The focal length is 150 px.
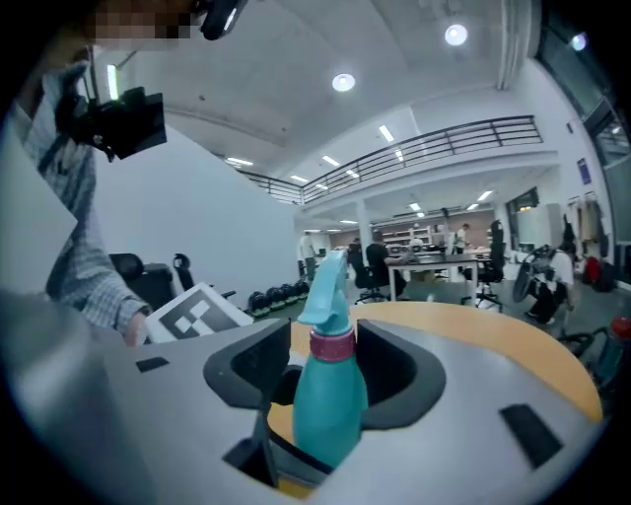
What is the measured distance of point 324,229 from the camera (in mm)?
5900

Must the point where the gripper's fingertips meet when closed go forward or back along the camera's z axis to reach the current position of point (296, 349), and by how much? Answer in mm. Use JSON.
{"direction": "forward", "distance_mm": 360}

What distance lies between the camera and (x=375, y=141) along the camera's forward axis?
4035 mm

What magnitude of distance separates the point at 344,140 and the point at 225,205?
4.074 metres

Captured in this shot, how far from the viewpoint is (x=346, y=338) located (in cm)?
8.4

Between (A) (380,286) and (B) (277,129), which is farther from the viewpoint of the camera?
(B) (277,129)

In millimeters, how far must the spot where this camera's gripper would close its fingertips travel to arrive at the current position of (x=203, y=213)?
2607

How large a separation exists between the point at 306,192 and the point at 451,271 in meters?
5.682

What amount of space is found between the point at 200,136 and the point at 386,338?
5.724m

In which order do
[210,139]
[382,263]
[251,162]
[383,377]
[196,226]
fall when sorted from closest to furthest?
[383,377]
[196,226]
[382,263]
[210,139]
[251,162]

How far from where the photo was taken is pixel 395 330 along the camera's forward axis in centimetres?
7.0

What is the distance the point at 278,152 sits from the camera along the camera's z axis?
4.433 metres

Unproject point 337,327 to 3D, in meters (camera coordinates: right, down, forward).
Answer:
(0.011, 0.043, 0.075)

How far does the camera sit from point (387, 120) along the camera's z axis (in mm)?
3265

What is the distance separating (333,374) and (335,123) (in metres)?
5.144

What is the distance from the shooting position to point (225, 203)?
7.438 ft

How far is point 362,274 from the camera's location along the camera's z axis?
2.860 m

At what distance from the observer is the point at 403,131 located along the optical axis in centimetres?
347.8

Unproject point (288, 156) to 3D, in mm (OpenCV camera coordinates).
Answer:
(-1044, -3203, 4655)

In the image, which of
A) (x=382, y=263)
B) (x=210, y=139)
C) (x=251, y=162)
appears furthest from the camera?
(x=251, y=162)

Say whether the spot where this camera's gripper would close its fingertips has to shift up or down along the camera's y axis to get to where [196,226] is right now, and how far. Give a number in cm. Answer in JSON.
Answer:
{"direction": "up", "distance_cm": 37.5}

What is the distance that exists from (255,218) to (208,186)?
106.1 cm

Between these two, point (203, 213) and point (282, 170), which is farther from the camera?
point (282, 170)

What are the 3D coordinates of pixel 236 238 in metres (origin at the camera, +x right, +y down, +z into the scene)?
(-1.446, -0.174, 2.417)

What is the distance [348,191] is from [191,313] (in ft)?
16.353

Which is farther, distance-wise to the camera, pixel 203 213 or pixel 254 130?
pixel 254 130

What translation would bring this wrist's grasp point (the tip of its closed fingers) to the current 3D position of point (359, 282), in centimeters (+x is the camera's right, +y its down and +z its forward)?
(83.9, 64.7, 280.4)
